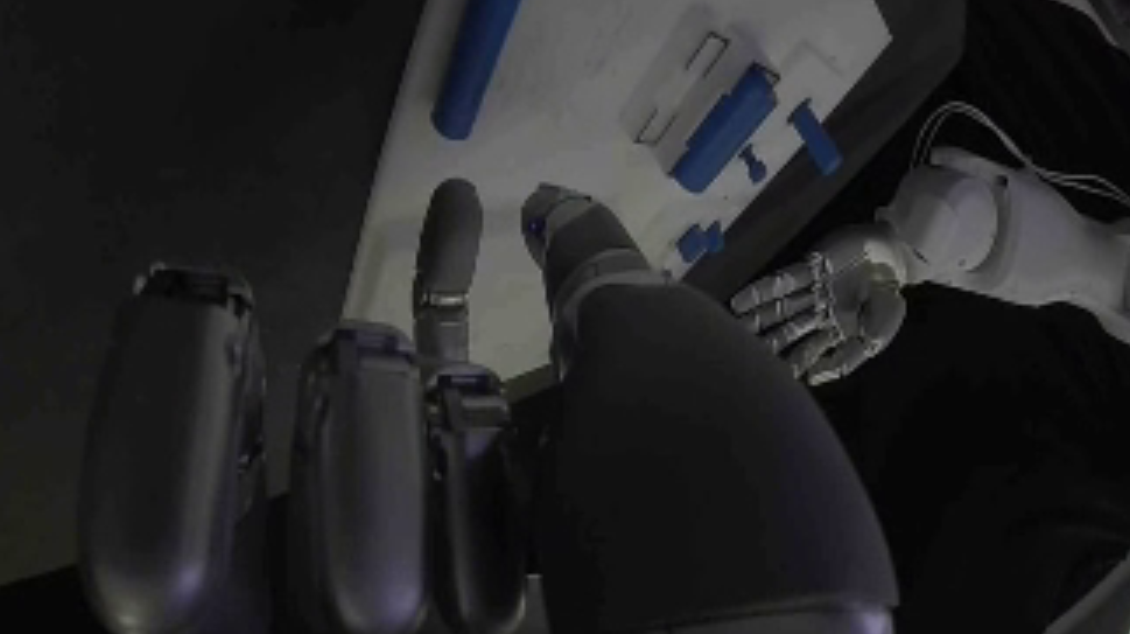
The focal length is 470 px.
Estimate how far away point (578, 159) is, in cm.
21.4
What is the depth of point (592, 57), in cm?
16.6
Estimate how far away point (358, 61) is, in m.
0.13
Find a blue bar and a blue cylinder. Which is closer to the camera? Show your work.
Blue bar: pixel (484, 40), depth: about 12.1 cm
Blue cylinder: pixel (725, 131), depth: about 20.7 cm
Depths: 12.1 < 20.7
Closer to the camera: blue bar
